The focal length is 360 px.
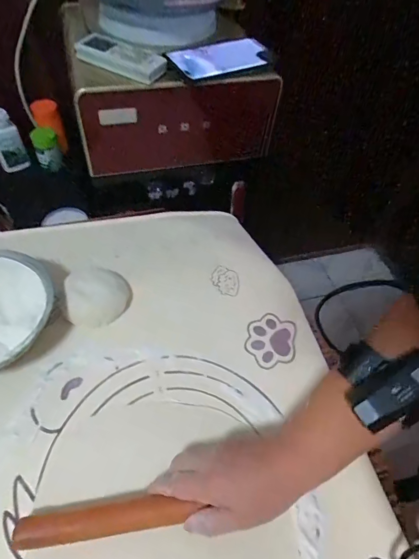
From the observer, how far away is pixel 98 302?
0.47m

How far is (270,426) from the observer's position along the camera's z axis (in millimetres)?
413

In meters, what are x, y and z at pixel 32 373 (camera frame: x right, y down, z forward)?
(-0.210, 0.111, 0.431)

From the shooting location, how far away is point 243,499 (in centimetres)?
30.5

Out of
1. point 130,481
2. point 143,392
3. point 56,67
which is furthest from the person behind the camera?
point 56,67

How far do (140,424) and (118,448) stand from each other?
33 mm

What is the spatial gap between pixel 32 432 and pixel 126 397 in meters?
0.10

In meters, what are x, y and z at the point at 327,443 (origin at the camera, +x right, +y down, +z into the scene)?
(0.102, 0.142, 0.314)

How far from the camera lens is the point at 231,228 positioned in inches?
24.07

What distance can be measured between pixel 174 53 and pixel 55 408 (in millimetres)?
473

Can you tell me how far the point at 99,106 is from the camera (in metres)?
0.48

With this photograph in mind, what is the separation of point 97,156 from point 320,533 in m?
0.55

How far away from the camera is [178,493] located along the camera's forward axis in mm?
328

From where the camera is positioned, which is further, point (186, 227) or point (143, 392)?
point (186, 227)

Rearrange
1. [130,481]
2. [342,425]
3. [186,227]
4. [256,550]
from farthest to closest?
[186,227]
[130,481]
[256,550]
[342,425]

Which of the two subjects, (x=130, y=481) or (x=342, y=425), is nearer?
(x=342, y=425)

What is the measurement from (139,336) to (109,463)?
149mm

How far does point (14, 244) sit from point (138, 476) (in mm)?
366

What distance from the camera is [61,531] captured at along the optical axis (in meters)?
0.33

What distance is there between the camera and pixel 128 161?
0.56m

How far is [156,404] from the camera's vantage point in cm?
42.5

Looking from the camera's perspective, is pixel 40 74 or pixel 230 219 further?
pixel 40 74

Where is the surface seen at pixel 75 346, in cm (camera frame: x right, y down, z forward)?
(-16.7, 8.4, 45.4)
